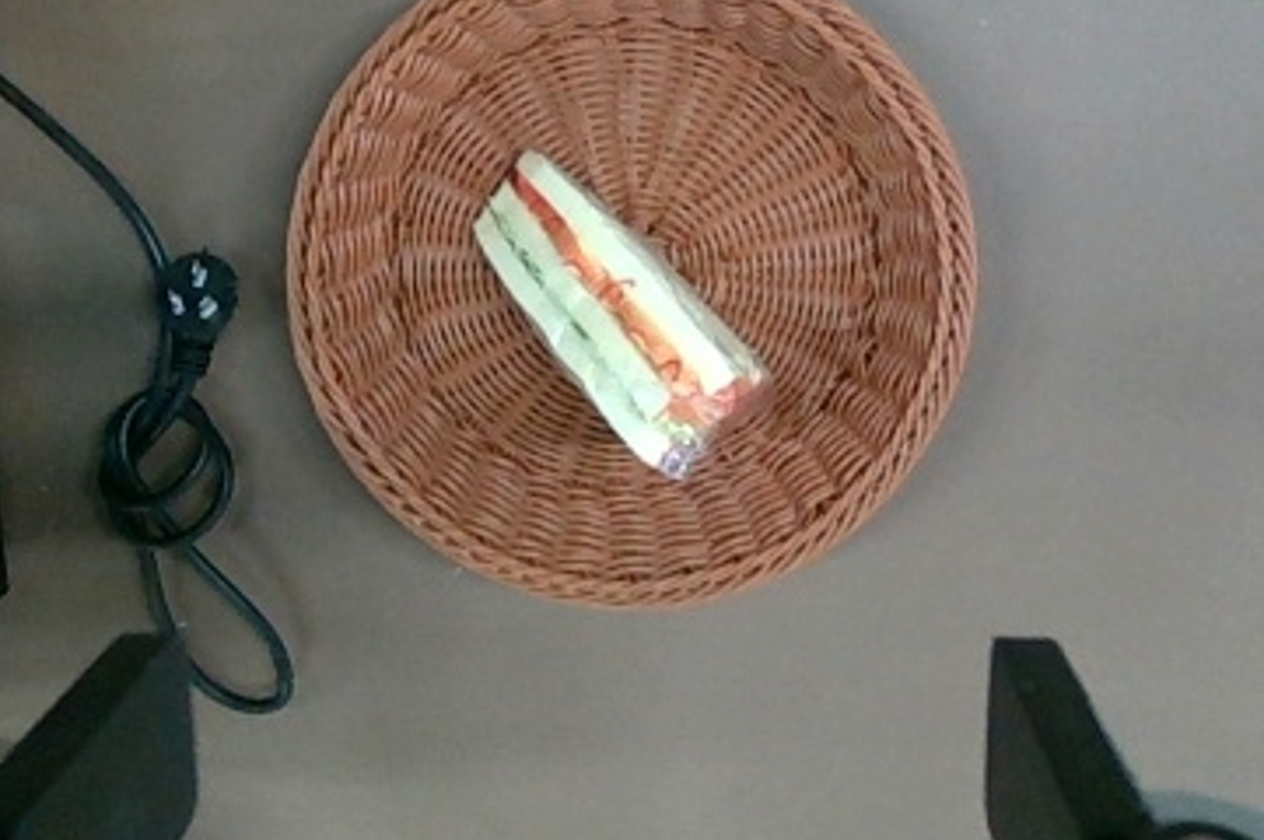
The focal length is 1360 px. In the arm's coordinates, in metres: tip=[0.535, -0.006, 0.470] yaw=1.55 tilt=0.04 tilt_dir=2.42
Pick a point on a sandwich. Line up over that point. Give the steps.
Sandwich: pixel (621, 316)
Going straight down, the gripper lands at: (647, 200)
Gap right in the picture ~ -0.010 m
Gap up in the picture ~ -0.036 m
Picture right, in the arm's axes = (cos(yaw), sin(yaw)) = (cos(1.55), sin(1.55)) = (0.021, 1.000)
Picture up, in the arm's axes = (-sin(yaw), cos(yaw)) = (-1.000, 0.021)
Move = gap right * picture right + gap up * picture up = -0.010 * (0.021, 1.000) + (-0.036) * (-1.000, 0.021) = (0.036, -0.011) m
Target = tip + move = (0.535, -0.006) + (0.036, -0.011) = (0.571, -0.017) m
Length of the move = sqrt(0.036**2 + (-0.011)**2) = 0.038 m
Lined up before moving (within 0.02 m)? 0.038 >= 0.02, so no
